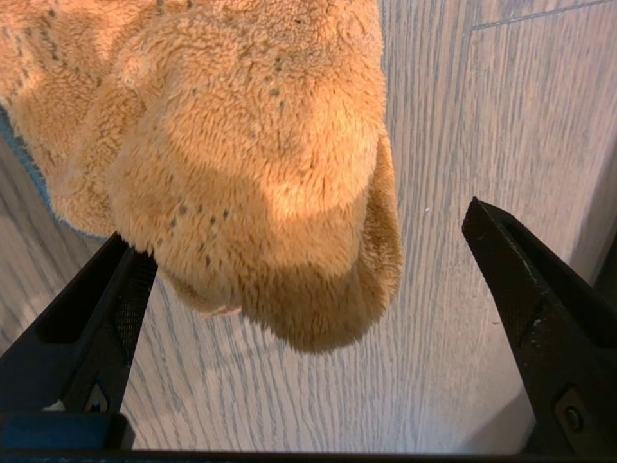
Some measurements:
| camera distance pixel column 580, row 232 minus pixel column 493, row 169 | 0.04 m |
| Euclidean pixel column 329, row 419–pixel column 493, row 169 | 0.19 m |
| pixel column 468, row 170 depth estimate | 0.21 m |
